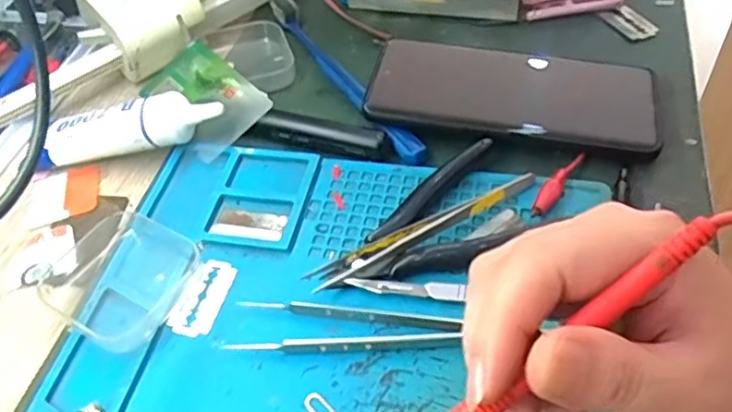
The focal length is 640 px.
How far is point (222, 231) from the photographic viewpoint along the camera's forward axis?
34.1 centimetres

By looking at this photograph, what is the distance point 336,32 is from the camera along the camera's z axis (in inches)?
18.04

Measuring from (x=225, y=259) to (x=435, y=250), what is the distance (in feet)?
0.352

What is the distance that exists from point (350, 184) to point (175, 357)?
0.130 meters

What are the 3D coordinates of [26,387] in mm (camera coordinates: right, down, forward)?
(-156, 83, 296)

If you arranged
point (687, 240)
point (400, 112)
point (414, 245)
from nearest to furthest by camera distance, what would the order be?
1. point (687, 240)
2. point (414, 245)
3. point (400, 112)

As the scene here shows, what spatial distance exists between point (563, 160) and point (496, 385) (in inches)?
8.21

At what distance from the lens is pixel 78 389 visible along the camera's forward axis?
0.283m

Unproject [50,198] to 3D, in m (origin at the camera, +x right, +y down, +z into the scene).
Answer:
(-0.182, -0.005, 0.371)

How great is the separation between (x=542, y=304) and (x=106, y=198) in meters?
0.273

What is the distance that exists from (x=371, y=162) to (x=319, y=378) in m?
0.132

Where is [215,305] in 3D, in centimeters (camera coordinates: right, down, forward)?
(-7.3, 4.8, 31.2)

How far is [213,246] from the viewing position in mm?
334

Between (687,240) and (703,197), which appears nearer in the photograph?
(687,240)

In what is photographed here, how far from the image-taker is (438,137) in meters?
0.369

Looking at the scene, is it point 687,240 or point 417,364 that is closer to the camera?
point 687,240

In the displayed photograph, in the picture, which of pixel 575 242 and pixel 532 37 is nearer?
pixel 575 242

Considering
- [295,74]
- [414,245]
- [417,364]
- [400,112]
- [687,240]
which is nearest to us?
[687,240]

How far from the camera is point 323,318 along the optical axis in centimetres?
30.2

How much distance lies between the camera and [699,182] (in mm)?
337

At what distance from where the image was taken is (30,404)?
282 millimetres

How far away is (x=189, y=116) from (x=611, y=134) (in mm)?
235

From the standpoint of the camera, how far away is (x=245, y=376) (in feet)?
0.941
